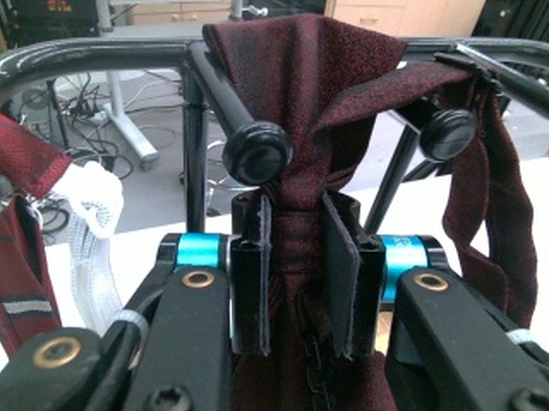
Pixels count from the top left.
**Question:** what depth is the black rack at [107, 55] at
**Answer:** ~3.5 inches

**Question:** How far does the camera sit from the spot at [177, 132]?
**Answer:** ~66.4 inches

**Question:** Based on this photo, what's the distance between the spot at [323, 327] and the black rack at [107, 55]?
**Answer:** ~3.3 inches

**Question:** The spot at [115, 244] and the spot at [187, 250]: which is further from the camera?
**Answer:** the spot at [115, 244]

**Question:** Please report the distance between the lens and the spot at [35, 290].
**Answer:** ~3.9 inches

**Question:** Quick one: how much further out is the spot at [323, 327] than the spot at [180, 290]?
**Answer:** ~0.9 inches

